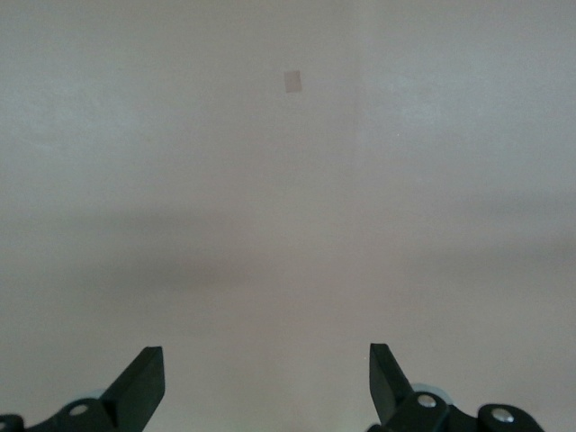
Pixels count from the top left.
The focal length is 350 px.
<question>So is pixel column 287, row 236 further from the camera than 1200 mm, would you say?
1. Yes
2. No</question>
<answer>2.</answer>
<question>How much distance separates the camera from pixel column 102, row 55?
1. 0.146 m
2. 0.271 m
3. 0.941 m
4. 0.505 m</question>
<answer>4.</answer>
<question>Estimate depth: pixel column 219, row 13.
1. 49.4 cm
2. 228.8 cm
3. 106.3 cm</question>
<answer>1.</answer>
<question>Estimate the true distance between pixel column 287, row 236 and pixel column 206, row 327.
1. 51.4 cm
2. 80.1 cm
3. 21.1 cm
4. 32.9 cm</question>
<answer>3.</answer>
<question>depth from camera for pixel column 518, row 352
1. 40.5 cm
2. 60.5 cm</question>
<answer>2.</answer>
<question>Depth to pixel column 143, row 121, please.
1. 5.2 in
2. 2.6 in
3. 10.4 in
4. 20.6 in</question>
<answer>4.</answer>
